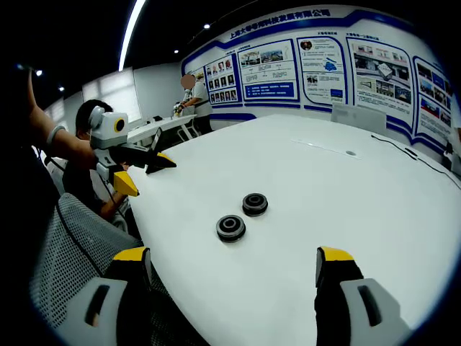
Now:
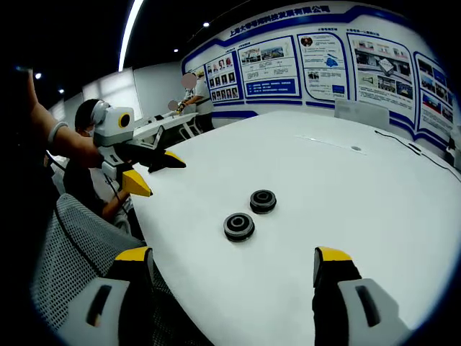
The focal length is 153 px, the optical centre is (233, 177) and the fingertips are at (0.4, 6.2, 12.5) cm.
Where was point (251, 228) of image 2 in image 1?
[242, 230]
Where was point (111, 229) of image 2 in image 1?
[109, 228]
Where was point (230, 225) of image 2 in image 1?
[222, 227]
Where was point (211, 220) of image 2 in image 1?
[204, 222]
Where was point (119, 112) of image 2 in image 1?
[115, 117]
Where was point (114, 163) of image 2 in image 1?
[107, 165]
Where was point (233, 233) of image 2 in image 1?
[224, 234]
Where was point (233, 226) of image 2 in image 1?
[225, 227]
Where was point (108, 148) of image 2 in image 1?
[103, 150]
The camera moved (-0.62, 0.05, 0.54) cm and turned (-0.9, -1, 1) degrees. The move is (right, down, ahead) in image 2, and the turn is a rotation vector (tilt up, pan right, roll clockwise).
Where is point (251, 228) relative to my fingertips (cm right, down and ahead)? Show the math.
Same point in image 1: (242, 230)
Lens distortion: small
With the camera's turn undone = (242, 230) rotated by (0.9, 1, -1) degrees = (246, 227)
Disparity in x = 246 - 251 = -5 px, too small to triangulate
Depth by eye ≈ 19.5 cm
Right of the camera ≈ 2.4 cm
Down from the camera ≈ 6.8 cm
Offset = (right, down, depth) - fingertips = (2.4, 6.8, 19.5) - (0.4, 6.2, 12.5) = (2.0, 0.6, 7.0) cm
Between the fingers? no
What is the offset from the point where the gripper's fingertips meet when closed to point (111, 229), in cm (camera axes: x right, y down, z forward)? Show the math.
Same point in image 1: (109, 228)
Lens distortion: too large to triangulate
Depth by eye ≈ 16.6 cm
Right of the camera ≈ -18.4 cm
Down from the camera ≈ 7.8 cm
Offset = (right, down, depth) - fingertips = (-18.4, 7.8, 16.6) - (0.4, 6.2, 12.5) = (-18.8, 1.6, 4.1) cm
Between the fingers? no
